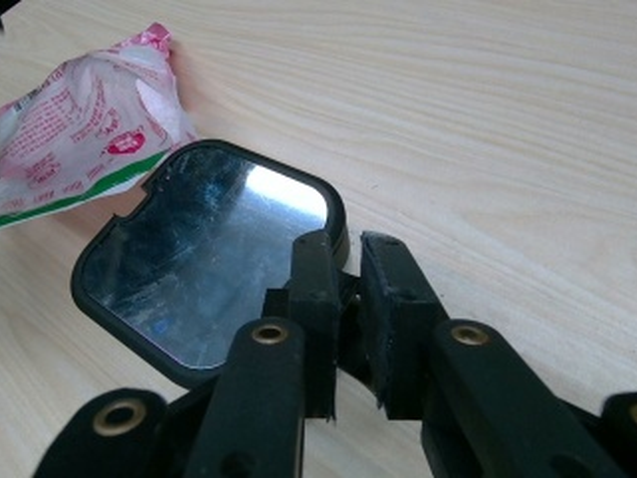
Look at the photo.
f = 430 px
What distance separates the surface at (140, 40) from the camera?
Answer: 0.324m
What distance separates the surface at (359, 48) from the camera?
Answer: 0.302m
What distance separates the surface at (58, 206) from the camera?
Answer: 0.217m
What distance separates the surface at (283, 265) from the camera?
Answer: 0.115m
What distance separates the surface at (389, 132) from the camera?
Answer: 0.259m
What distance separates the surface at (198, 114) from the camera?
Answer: 0.297m
